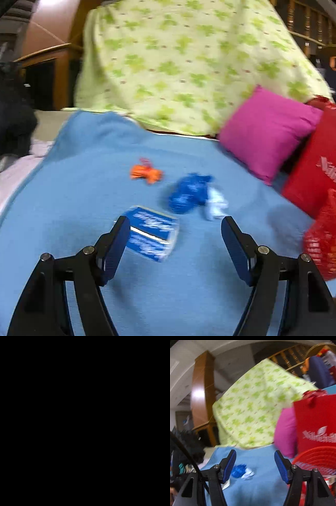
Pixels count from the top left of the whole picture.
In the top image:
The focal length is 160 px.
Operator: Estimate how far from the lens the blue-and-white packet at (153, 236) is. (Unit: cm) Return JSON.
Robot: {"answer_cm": 21}
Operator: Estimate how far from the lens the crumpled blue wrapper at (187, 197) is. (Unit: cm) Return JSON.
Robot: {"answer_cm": 28}
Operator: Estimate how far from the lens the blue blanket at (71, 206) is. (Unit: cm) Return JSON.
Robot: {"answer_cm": 26}
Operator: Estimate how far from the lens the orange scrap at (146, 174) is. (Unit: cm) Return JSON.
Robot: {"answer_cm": 36}
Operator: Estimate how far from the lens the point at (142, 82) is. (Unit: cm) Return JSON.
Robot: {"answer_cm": 77}
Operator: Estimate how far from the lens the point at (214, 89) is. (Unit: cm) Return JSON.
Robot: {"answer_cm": 83}
